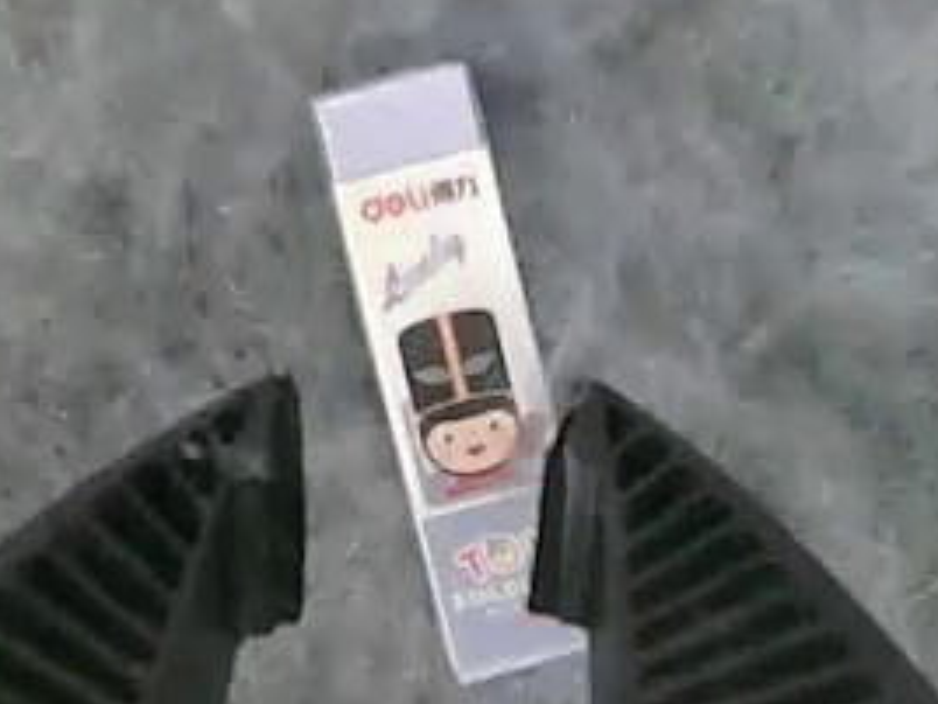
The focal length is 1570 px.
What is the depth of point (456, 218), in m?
0.16
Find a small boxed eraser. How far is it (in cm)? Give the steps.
Location: (460, 380)
Edge pixels: (387, 77), (529, 663)
Size in pixels = √((529 - 387)² + (663 - 77)²) = 603 px
True size ≈ 6.4 cm
Distance from the camera = focal length × true size / size in pixels = 1570 × 6.4 / 603 = 16.7 cm
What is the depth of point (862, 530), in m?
0.17
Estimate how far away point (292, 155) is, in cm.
16.6
